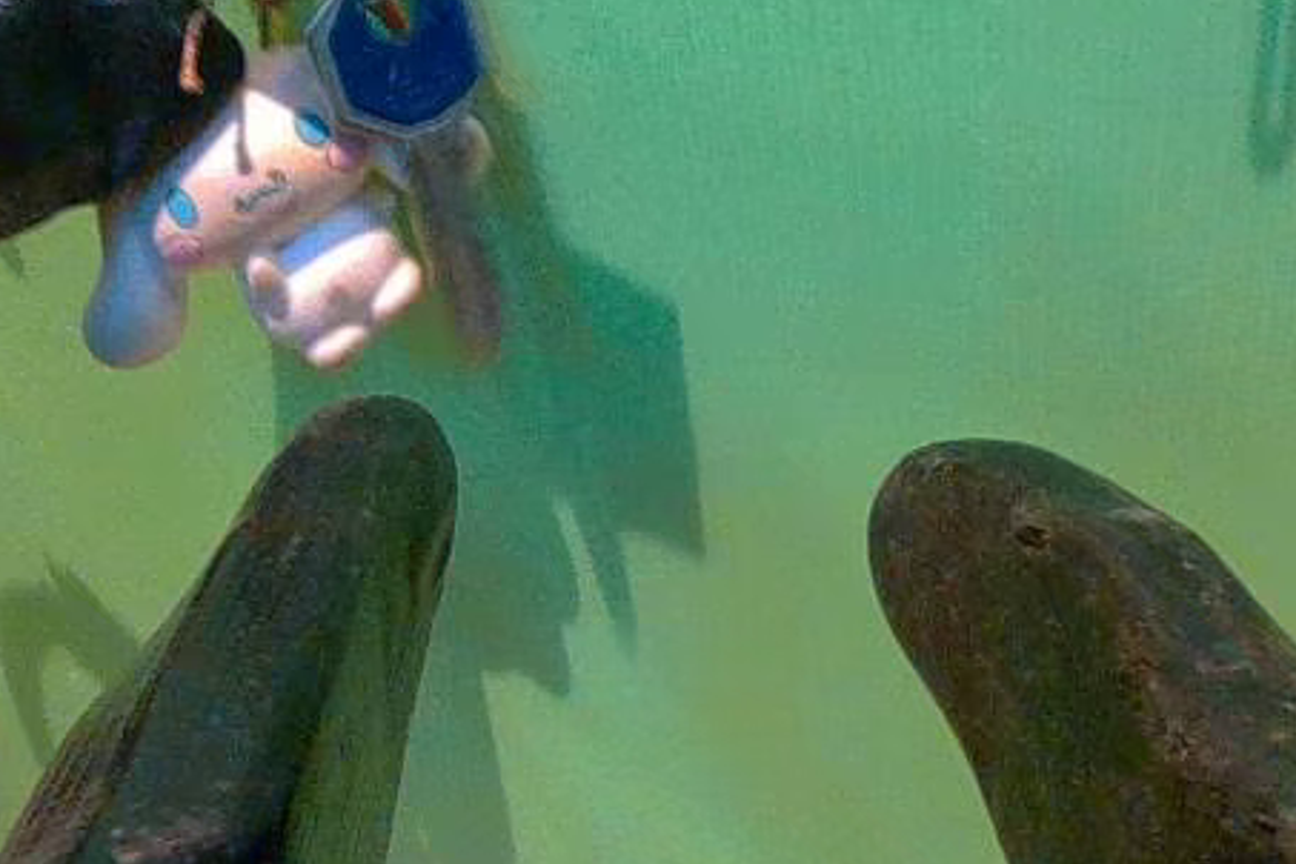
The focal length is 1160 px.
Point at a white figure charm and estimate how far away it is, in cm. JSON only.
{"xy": [278, 195], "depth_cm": 12.9}
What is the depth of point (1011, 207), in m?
0.139
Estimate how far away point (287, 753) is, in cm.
6.1
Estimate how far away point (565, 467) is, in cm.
18.7
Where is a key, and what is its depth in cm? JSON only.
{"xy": [399, 52], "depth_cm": 12.9}
